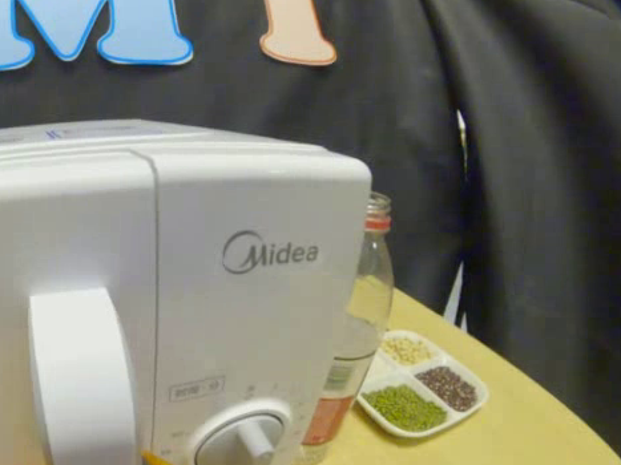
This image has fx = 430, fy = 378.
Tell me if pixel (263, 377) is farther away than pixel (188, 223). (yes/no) Yes.
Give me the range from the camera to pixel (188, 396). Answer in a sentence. From where the picture was taken, pixel (188, 396) is about 126mm away.
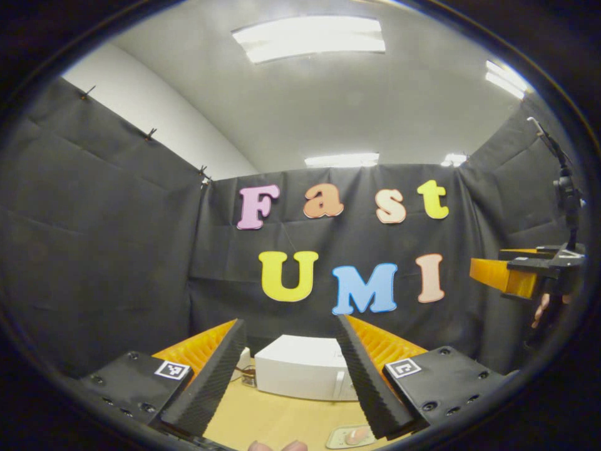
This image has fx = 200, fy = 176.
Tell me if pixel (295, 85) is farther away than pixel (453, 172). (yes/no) Yes.
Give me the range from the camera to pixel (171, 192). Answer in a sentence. From where the picture was taken, pixel (171, 192) is about 1123mm away.
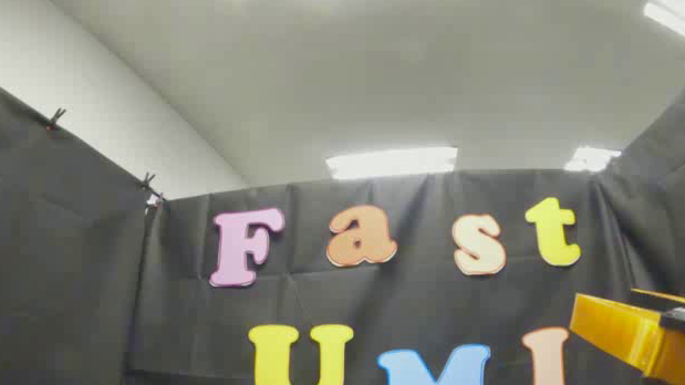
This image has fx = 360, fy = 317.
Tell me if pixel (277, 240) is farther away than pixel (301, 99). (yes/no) No.
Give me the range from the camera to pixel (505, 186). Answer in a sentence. From where the picture was taken, pixel (505, 186) is about 1443mm away.
